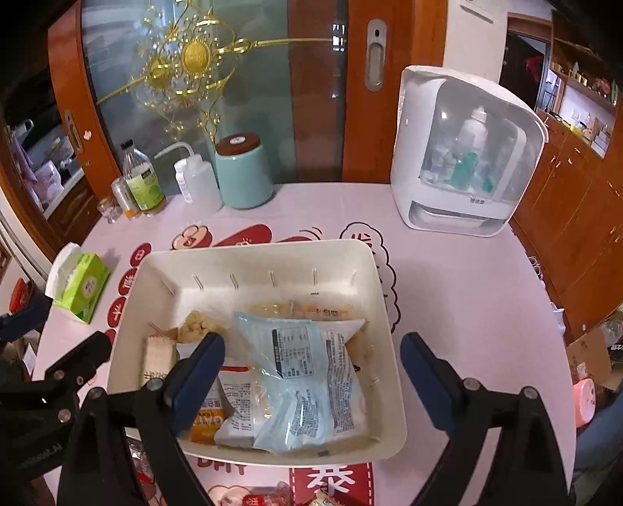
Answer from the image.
Prompt: Of the blue packet near (308,382) and the bench near (467,280), which has the smaller depth?
Response: The blue packet.

Prompt: Say the depth of point (386,177). Write numbers in words.
Response: Fifty-three centimetres.

Prompt: Let me check the distance from the blue packet near (308,382) to point (396,112). Write numbers in words.
Response: Fifty-one centimetres.

Prompt: Which is nearer in depth, point (247,377) or point (465,165)?
Response: Point (247,377).

Prompt: Depth ordering question: point (396,112) in front of point (441,197) relative to the camera?
Response: No.

Prompt: Point (289,67) — depth? Write numbers in words.
Response: Thirty-five centimetres.

Prompt: Point (463,354) is how far from the camera? Write numbers in words.
Response: Twenty-eight centimetres.

